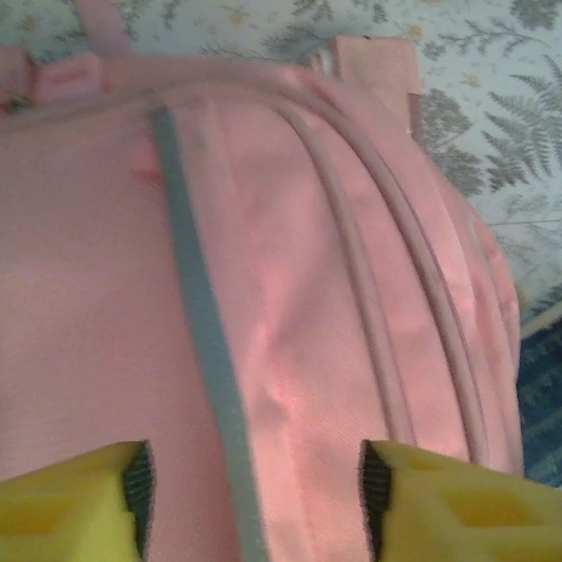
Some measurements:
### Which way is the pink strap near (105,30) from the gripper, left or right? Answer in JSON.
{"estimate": "left"}

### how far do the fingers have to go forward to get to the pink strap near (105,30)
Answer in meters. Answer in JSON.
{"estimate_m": 0.321}

